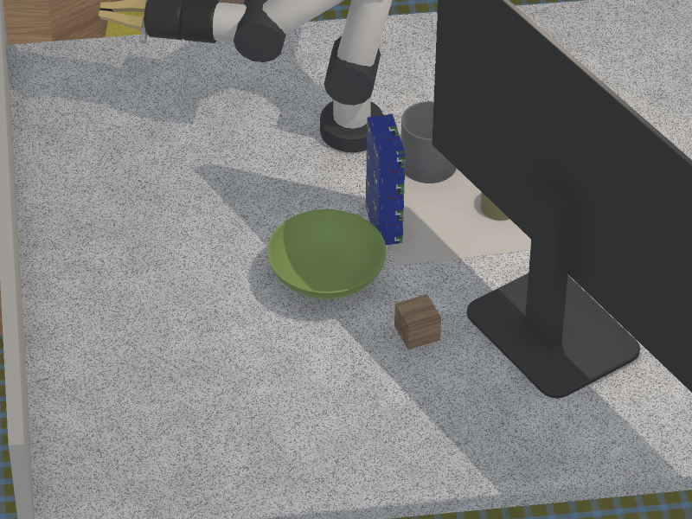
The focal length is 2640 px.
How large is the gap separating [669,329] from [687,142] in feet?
2.13

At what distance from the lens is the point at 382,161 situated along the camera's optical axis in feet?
12.47

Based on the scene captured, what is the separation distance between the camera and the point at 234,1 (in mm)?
4798

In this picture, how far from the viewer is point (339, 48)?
13.036ft

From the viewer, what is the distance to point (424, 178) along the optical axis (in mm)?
4013

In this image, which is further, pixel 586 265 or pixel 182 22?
pixel 182 22

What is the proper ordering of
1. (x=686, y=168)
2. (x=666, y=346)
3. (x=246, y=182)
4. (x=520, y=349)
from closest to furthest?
(x=686, y=168), (x=666, y=346), (x=520, y=349), (x=246, y=182)

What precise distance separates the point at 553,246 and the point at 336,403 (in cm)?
37.7

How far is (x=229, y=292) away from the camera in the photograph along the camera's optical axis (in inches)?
151.66

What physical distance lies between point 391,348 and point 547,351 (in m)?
0.22

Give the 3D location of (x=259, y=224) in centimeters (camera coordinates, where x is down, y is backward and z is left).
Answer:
(-5.2, -395.4, 13.0)

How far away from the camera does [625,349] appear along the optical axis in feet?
12.35

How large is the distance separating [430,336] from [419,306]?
1.79 inches

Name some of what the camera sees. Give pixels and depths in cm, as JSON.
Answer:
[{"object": "box", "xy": [385, 177], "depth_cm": 382.5}, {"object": "bowl", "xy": [326, 253], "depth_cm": 390.5}]

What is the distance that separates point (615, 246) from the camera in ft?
11.62

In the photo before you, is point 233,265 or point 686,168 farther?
point 233,265

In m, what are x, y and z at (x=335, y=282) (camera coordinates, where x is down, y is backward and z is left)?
(0.034, -3.863, 0.016)

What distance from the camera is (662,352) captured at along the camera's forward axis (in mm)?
3550
